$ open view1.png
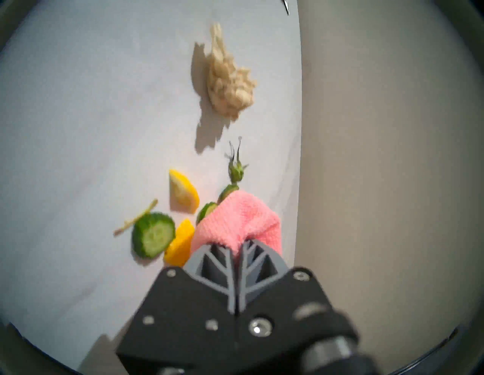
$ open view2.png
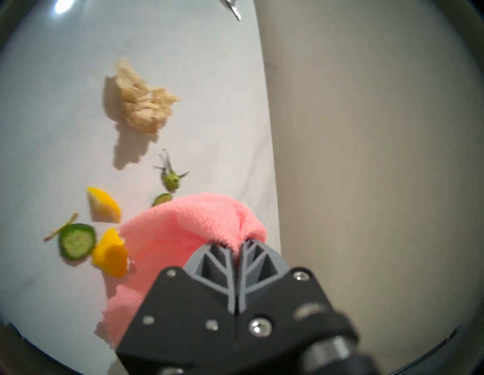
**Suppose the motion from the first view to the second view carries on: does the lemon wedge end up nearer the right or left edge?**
Left

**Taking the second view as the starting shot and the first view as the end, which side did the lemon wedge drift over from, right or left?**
Left

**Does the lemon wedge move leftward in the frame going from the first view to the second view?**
Yes

